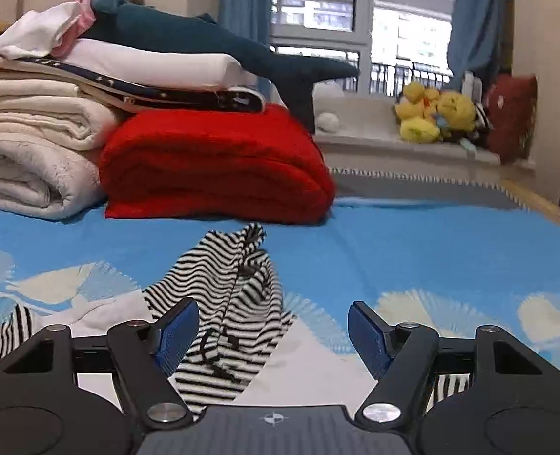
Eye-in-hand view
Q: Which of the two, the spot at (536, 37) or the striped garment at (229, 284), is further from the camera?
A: the spot at (536, 37)
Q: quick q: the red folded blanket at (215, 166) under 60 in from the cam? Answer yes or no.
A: yes
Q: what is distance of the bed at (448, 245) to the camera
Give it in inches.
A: 31.9 in
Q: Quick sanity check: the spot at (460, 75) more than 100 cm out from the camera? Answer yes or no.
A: yes
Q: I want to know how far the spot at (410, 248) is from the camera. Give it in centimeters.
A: 79.2 cm
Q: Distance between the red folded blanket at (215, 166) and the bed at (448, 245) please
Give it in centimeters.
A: 57.9 cm
